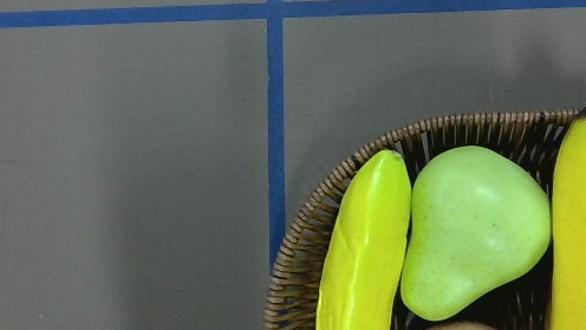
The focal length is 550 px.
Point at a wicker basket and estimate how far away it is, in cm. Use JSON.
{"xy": [528, 137], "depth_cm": 30.4}
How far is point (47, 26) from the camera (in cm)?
34.9
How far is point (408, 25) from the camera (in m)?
0.343
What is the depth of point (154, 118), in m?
0.343
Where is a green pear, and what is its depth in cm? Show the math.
Location: (481, 212)
Endpoints: (469, 302), (490, 150)
Span in pixels = √((490 − 469)² + (302 − 150)²) = 153 px
Actual span ≈ 7.5 cm
Distance from the camera = focal length × actual span / span in pixels = 550 × 7.5 / 153 = 27.0 cm
